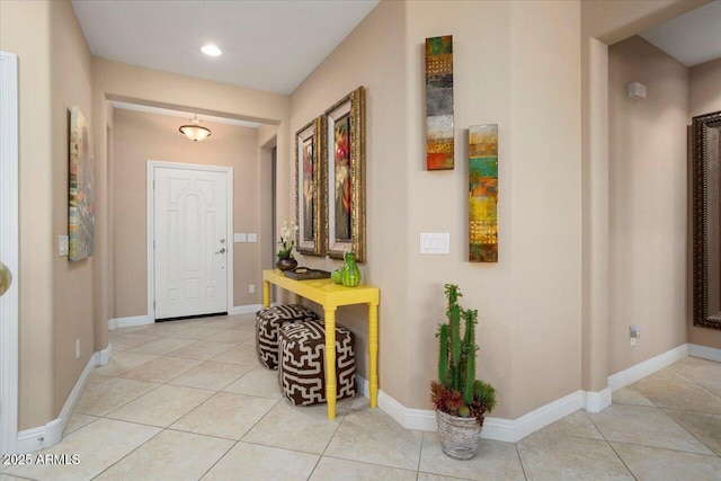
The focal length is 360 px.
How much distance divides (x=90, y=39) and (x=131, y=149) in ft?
5.89

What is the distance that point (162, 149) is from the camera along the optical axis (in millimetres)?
4605

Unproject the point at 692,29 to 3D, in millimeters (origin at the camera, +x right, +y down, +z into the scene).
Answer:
(2476, -1572, 2695)

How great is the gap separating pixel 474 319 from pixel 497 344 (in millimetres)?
301

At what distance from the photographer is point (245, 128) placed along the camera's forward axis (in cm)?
512

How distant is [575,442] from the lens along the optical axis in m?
1.96

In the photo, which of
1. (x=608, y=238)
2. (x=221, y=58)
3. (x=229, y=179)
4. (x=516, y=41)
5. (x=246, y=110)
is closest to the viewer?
(x=516, y=41)

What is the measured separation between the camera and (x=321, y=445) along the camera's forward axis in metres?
1.94

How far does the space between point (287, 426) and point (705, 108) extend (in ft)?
14.0

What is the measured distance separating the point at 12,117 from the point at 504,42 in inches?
102

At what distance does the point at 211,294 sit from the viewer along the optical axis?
4.96m

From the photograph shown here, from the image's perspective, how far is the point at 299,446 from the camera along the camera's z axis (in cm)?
193

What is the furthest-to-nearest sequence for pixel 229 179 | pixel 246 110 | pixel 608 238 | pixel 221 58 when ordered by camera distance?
pixel 229 179, pixel 246 110, pixel 221 58, pixel 608 238

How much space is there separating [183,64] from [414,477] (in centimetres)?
361

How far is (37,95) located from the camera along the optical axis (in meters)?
1.91

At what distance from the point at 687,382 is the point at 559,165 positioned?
2.07 metres

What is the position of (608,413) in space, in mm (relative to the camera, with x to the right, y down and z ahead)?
(1553, 1085, 2258)

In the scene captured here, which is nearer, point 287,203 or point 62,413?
point 62,413

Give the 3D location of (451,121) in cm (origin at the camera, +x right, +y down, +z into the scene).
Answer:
(50, -66, 201)

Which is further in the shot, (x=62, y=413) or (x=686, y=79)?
(x=686, y=79)

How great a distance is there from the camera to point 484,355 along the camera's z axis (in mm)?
2045

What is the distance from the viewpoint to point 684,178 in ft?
10.6

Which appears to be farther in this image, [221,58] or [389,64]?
[221,58]
